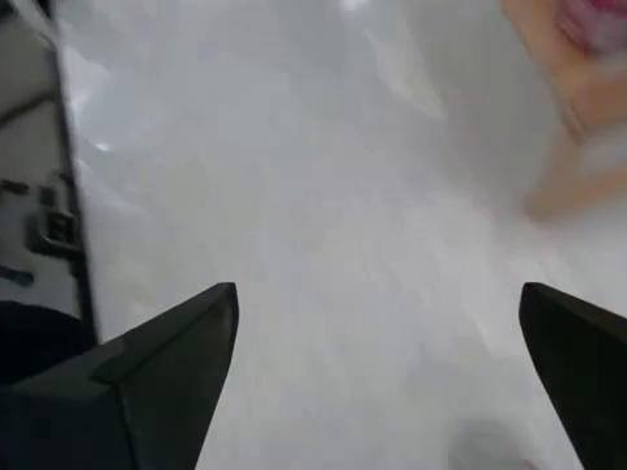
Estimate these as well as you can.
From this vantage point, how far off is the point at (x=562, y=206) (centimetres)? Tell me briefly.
Seen from the camera, the point at (x=562, y=206) lies at a depth of 33 centimetres.
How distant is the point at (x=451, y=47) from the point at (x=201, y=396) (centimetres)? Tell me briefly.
The point at (x=201, y=396) and the point at (x=451, y=47) sit about 43 centimetres from each other.
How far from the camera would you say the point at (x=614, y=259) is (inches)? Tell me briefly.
The camera sees the point at (x=614, y=259) at a depth of 13 inches.
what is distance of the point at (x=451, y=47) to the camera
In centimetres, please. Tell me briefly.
The point at (x=451, y=47) appears at a camera distance of 42 centimetres.
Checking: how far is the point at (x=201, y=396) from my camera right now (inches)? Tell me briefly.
The point at (x=201, y=396) is at a depth of 3 inches.
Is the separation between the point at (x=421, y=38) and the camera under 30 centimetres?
No.
